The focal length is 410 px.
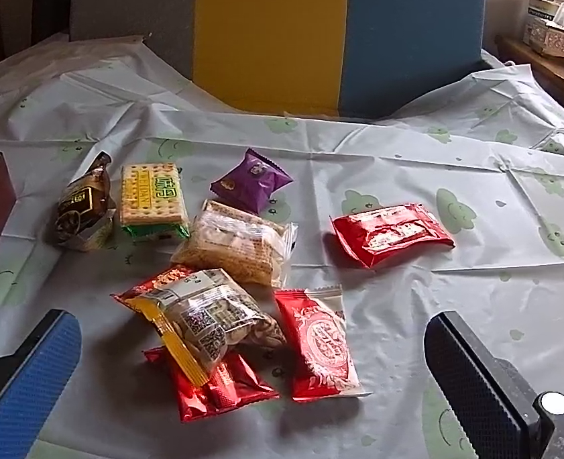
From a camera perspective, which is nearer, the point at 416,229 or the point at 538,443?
the point at 538,443

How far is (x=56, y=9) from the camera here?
961 millimetres

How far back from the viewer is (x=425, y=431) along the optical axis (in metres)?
0.21

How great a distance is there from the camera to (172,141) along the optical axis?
0.43 metres

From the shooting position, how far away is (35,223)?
0.32m

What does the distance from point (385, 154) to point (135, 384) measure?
0.36 m

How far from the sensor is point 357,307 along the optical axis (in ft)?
0.96

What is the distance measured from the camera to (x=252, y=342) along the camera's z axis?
9.52 inches

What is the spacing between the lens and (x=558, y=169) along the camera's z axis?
1.574 ft

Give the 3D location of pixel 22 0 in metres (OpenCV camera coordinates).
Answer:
(-0.943, -0.822, 1.111)

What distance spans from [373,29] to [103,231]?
85.2 centimetres

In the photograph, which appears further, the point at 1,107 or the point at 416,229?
the point at 1,107

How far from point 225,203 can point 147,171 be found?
3.00 inches

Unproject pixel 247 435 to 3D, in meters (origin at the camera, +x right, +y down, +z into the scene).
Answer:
(-0.017, 0.115, 0.209)

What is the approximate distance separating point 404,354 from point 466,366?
0.19 m

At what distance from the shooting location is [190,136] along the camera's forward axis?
0.45m

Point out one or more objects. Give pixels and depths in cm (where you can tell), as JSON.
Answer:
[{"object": "clear bag", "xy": [211, 320]}, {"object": "lowest red packet", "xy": [226, 384], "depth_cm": 20.8}]

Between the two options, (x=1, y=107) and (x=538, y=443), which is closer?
(x=538, y=443)
